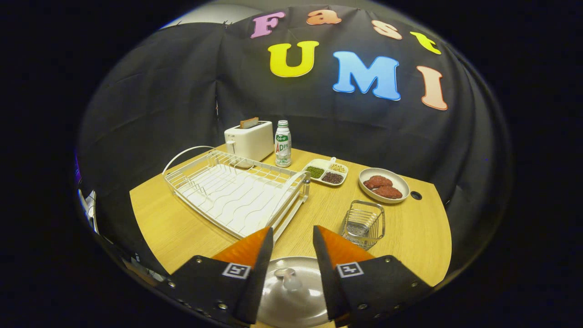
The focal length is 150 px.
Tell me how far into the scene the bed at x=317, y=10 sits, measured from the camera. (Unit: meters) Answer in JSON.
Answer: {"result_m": null}
